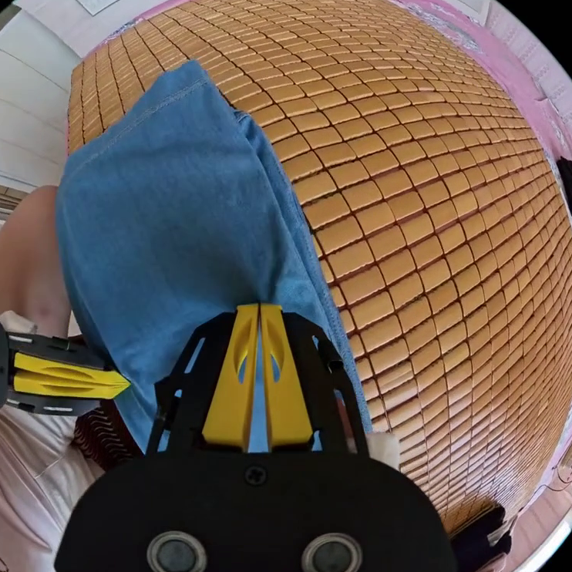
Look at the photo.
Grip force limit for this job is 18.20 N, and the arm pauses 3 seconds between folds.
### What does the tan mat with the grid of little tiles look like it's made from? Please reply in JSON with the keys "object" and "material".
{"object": "tan tiled mat", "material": "wood or bamboo pieces"}

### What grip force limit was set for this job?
18.20 N

### How far does the camera sit from point (321, 166) in centimeters? Format: JSON
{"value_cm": 18.5}

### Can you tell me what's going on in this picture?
Yellow-tipped black grippers are positioned at a folded piece of blue fabric lying on a tan mat of small tiles, with a person's bare leg visible at the left.

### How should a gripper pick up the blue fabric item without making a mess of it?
Pinch it gently at a folded edge and lift slowly so the layers stay together.

